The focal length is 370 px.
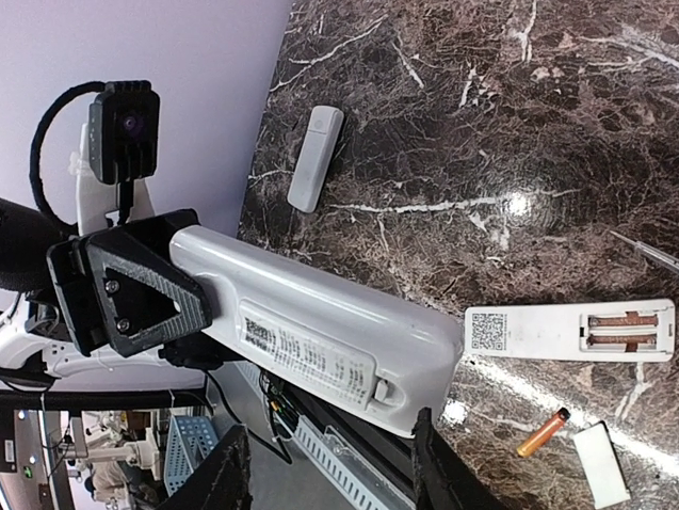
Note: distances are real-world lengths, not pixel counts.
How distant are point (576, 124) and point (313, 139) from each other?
0.306m

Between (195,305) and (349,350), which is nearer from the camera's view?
(349,350)

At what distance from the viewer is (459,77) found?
0.961 ft

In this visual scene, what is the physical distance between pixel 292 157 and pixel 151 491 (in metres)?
3.516

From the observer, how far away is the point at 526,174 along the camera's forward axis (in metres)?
0.244

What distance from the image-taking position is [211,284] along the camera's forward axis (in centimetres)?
13.9

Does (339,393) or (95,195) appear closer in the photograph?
(339,393)

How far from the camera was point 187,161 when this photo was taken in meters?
0.590

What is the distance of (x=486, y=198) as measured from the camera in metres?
0.271

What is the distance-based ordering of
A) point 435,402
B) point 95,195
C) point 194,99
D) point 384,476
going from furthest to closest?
1. point 194,99
2. point 384,476
3. point 95,195
4. point 435,402

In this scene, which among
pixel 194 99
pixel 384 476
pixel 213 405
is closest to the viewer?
pixel 384 476

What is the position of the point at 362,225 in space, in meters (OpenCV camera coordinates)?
(0.025, -0.031, 0.384)

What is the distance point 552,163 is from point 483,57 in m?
0.121

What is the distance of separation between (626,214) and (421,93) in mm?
222

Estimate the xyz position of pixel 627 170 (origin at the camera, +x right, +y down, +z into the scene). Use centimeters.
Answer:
(18.8, -5.5, 18.3)

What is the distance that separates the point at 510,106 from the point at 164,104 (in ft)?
1.769

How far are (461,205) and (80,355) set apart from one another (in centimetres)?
49.9

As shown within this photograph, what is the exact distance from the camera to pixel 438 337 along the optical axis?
104 mm

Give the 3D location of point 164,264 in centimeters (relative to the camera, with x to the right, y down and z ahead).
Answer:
(-7.6, 0.4, 14.6)

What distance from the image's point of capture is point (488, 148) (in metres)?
0.270

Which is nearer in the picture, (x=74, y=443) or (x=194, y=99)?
(x=194, y=99)

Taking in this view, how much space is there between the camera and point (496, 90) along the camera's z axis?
26.4 centimetres

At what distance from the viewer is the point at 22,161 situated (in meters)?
0.423
